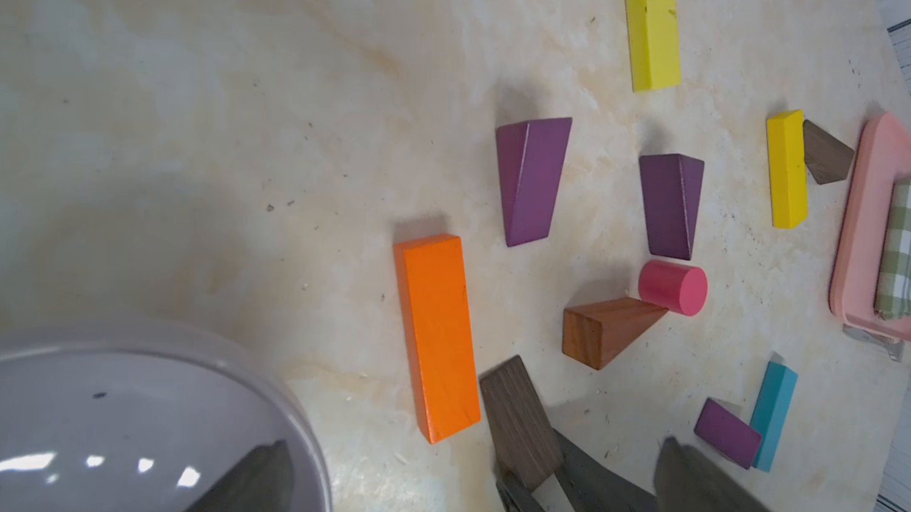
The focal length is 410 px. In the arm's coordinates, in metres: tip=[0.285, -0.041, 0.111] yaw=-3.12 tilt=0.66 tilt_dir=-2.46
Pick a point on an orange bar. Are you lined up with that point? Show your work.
Orange bar: at (437, 340)
Spot straight below the gripper: (342, 331)
Error right in the picture ≈ 0.039 m
Error up in the picture ≈ -0.007 m
Picture right, in the arm's axes = (cos(yaw), sin(yaw)) = (cos(-3.12), sin(-3.12)) = (-1.000, -0.022)
Picture up, in the arm's axes = (-sin(yaw), cos(yaw)) = (0.022, -1.000)
Move = error right · picture right + error up · picture up = 0.039 · (-1.000, -0.022) + (-0.007) · (0.022, -1.000) = (-0.039, 0.006) m
Goal = tip + move = (0.285, -0.041) + (-0.039, 0.006) = (0.246, -0.035) m
Distance to move = √((-0.039)² + 0.006²) = 0.039 m
Lined up (within 0.02 m)? 0.039 ≥ 0.02, so no
